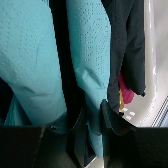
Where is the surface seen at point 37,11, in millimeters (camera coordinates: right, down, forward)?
(-20, -31, 61)

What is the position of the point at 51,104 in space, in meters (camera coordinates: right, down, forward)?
(-0.019, 0.012, 0.084)

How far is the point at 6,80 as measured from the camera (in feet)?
0.211

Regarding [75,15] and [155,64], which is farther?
[155,64]

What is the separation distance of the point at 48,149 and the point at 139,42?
0.174m

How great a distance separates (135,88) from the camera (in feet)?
0.640

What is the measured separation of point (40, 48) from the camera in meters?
0.066

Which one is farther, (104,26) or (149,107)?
(149,107)

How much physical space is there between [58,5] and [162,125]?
2.118 ft

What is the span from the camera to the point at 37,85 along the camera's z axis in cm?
7.0

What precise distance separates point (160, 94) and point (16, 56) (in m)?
0.549

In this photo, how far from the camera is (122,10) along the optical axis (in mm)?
116

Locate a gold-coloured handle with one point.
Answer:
[121, 99]

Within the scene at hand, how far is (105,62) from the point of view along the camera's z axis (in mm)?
101

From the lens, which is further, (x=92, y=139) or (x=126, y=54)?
(x=126, y=54)

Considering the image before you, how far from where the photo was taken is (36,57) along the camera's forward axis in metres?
0.066

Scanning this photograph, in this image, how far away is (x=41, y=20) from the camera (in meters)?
0.063

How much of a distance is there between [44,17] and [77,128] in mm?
56
